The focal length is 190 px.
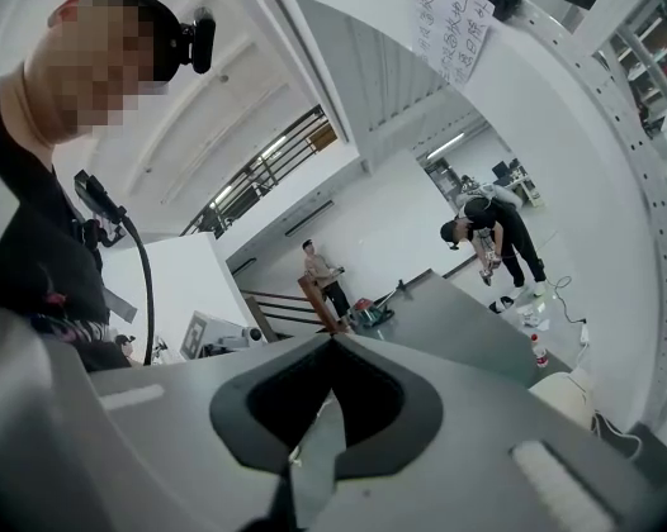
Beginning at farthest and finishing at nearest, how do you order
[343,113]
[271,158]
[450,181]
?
[450,181] → [271,158] → [343,113]

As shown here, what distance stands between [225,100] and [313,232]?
3.31 meters

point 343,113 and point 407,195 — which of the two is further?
point 407,195

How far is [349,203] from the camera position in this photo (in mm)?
3676

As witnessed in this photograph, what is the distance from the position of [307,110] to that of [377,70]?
6.777ft

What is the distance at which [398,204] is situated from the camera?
11.532 ft

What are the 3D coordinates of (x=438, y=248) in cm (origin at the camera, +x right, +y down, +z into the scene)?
(204.0, -30.0, 346.1)

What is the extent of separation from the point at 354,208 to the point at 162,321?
341.5cm

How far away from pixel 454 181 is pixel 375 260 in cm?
266.3

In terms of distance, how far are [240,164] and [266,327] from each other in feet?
10.99

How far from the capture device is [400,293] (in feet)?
11.88

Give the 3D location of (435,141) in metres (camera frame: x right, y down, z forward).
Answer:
(2.393, -2.849, 3.576)

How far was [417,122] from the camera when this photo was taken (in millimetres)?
2673

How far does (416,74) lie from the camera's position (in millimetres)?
1636

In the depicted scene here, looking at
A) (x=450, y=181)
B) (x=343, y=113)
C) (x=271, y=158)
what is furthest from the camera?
(x=450, y=181)

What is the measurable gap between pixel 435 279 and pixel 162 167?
6344mm

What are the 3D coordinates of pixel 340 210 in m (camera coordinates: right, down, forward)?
(0.139, -1.101, 3.721)

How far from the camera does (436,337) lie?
174.7 centimetres

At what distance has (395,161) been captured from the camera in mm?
3438

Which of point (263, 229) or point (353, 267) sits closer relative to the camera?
point (263, 229)

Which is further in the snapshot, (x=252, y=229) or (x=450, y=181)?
(x=450, y=181)

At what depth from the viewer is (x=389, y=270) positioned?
3.68m

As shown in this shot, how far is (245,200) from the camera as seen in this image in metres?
3.35
